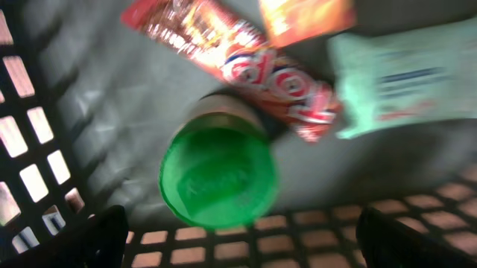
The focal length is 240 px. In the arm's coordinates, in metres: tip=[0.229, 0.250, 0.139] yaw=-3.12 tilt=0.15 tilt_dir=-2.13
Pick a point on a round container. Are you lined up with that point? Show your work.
Round container: pixel (219, 183)
Going straight down, the gripper lands at: (233, 180)
Gap right in the picture ≈ -0.007 m
Gap up in the picture ≈ -0.001 m
Picture right, in the arm's axes = (cos(yaw), sin(yaw)) = (cos(-3.12), sin(-3.12)) = (-1.000, -0.022)
Picture up, in the arm's axes = (-sin(yaw), cos(yaw)) = (0.022, -1.000)
Move = gap right · picture right + gap up · picture up = -0.007 · (-1.000, -0.022) + (-0.001) · (0.022, -1.000) = (0.007, 0.001) m
New position = tip + move = (0.229, 0.250) + (0.007, 0.001) = (0.236, 0.251) m
Distance to move = √(0.007² + 0.001²) = 0.007 m
Lined up (within 0.02 m)? 0.007 < 0.02, so yes
